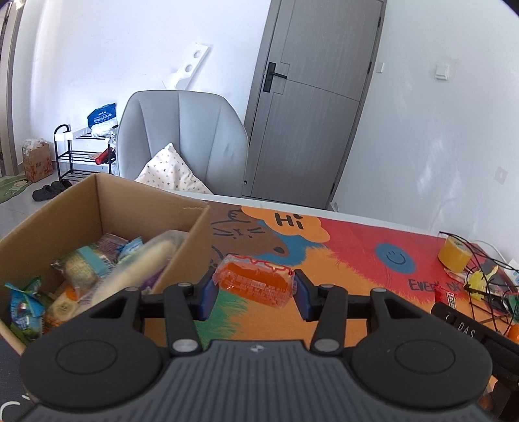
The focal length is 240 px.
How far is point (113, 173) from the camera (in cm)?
170.4
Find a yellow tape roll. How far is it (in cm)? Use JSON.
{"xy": [454, 255], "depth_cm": 38.7}
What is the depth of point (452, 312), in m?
0.160
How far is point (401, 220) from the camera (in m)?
1.117
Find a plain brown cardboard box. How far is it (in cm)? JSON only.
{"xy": [103, 204], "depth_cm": 25.4}
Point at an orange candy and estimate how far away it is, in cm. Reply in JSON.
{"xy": [262, 281], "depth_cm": 13.2}
